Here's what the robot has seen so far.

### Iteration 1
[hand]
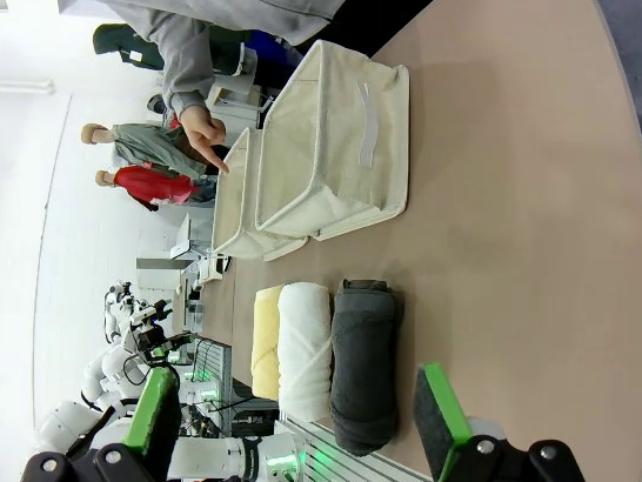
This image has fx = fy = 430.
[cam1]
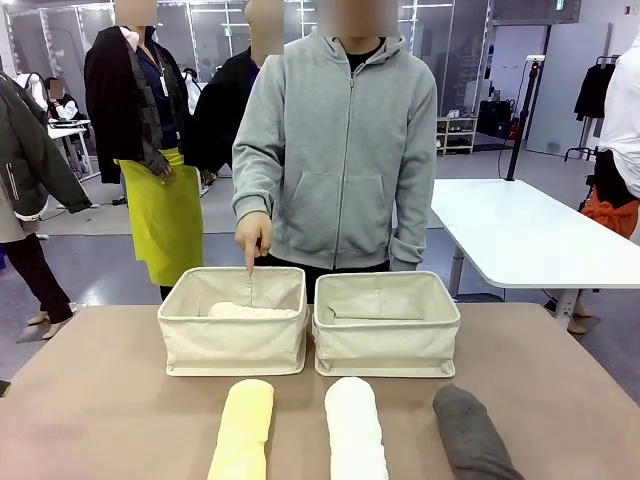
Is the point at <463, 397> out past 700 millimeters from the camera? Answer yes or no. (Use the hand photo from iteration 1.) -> no

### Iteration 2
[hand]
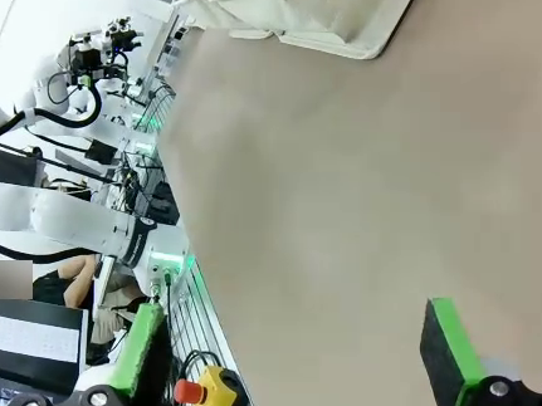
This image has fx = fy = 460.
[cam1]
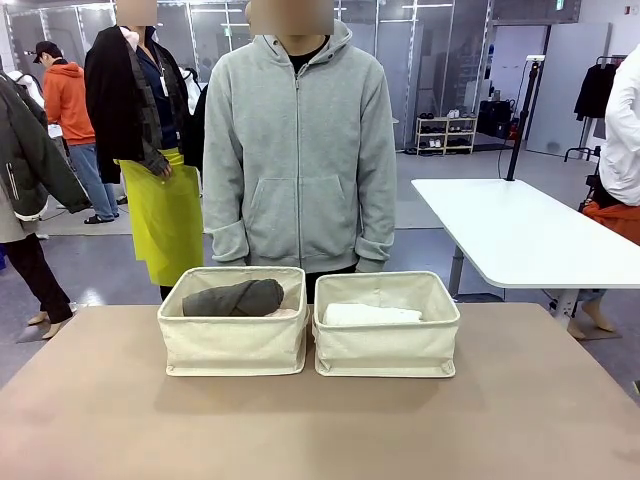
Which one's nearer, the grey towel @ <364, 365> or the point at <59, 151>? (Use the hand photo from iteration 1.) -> The grey towel @ <364, 365> is nearer the lens.
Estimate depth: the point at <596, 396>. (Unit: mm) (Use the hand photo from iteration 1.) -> That's 262 millimeters.
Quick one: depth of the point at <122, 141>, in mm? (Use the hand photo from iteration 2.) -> Around 2161 millimeters.
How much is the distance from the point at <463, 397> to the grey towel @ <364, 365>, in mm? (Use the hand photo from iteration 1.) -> About 123 millimeters, straight-line.
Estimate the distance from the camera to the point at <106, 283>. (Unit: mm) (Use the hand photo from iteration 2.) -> I'd say 2230 millimeters.
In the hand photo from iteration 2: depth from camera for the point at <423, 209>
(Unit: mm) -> 280 millimeters or so.
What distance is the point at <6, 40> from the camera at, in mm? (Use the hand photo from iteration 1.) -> 3739 millimeters from the camera.
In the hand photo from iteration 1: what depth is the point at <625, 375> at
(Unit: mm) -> The camera is 244 millimeters from the point at <625, 375>.
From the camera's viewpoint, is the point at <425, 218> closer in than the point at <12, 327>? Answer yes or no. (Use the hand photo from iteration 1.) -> yes
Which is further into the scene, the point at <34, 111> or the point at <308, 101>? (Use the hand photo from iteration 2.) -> The point at <34, 111>, I'd say.
